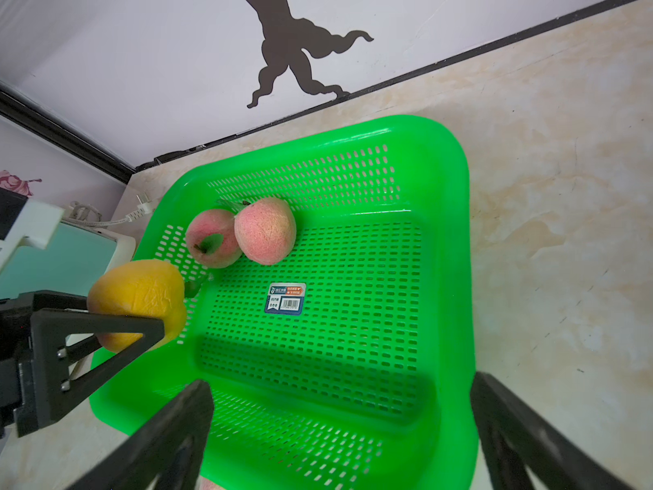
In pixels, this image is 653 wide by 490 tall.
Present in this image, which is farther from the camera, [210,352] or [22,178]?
[22,178]

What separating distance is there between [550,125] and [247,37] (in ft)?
1.376

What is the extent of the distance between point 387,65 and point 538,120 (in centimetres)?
23.4

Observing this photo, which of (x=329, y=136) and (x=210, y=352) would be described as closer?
(x=329, y=136)

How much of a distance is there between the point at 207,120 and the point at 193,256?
327 millimetres

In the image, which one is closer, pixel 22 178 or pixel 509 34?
pixel 509 34

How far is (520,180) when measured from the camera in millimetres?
253

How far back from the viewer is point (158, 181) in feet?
2.113

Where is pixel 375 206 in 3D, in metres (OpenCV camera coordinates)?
(0.057, -0.041, 0.309)

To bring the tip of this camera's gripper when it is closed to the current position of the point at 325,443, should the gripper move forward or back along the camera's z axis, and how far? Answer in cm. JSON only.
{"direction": "forward", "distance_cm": 12.7}

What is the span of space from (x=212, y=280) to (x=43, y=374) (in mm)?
213

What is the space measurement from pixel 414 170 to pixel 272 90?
0.349 meters

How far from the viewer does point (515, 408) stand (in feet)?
0.241

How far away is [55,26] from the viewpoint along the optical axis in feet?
1.489

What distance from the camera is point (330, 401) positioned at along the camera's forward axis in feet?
0.872

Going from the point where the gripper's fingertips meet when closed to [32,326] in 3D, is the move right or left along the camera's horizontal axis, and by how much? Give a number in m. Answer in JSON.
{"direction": "left", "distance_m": 0.199}

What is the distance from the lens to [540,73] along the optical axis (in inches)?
11.16

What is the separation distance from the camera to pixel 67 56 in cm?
49.9

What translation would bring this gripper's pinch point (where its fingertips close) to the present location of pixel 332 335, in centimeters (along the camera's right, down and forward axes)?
(0.2, 3.9, 19.4)

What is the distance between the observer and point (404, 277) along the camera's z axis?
0.275 meters

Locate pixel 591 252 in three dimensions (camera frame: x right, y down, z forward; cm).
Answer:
(21.2, 0.5, 20.7)

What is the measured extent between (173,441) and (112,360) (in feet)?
0.646

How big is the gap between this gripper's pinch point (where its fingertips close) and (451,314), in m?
0.093

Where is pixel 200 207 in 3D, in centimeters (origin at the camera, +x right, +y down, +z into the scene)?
(-17.3, -4.9, 38.8)

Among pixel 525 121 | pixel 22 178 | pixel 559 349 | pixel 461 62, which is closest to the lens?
pixel 559 349

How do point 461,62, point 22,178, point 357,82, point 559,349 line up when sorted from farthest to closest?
point 22,178 > point 357,82 > point 461,62 > point 559,349

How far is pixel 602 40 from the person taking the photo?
26.3 cm
